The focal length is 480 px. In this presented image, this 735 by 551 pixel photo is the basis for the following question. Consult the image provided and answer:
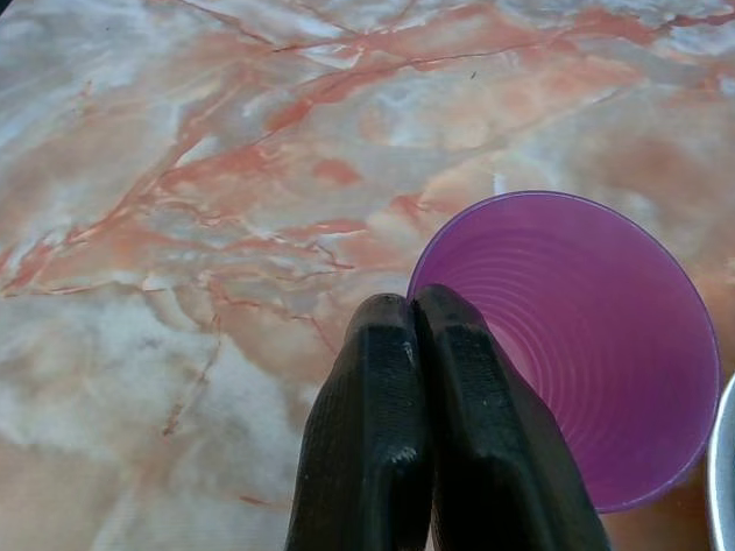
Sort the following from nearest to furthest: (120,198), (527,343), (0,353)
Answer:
(527,343) → (0,353) → (120,198)

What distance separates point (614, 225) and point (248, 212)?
181 mm

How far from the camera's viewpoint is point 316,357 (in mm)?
209

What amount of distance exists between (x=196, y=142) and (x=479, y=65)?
0.660 ft

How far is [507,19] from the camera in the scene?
37.0cm

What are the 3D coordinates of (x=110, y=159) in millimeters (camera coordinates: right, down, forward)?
(-151, -68, 276)

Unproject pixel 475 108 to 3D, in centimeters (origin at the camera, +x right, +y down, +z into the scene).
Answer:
(7.1, -10.9, 30.6)

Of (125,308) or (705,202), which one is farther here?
(705,202)

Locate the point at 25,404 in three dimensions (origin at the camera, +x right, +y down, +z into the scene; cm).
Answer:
(-14.1, 5.3, 19.5)

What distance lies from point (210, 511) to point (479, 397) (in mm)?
151

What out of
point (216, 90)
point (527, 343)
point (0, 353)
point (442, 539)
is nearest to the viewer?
point (442, 539)

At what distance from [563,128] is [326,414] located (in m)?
0.29

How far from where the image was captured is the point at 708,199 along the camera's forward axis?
26.5 cm

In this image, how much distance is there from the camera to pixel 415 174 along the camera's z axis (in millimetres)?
272

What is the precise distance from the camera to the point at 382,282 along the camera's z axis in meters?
0.23

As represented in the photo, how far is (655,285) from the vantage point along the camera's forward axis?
5.26 inches

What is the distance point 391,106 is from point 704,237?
196mm

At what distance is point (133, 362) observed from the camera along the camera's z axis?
206 millimetres

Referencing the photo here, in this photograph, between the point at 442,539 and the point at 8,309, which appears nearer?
the point at 442,539

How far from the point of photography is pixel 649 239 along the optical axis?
0.434ft

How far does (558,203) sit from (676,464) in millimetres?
75

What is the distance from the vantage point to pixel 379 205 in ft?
0.85

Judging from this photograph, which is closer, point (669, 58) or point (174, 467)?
point (174, 467)
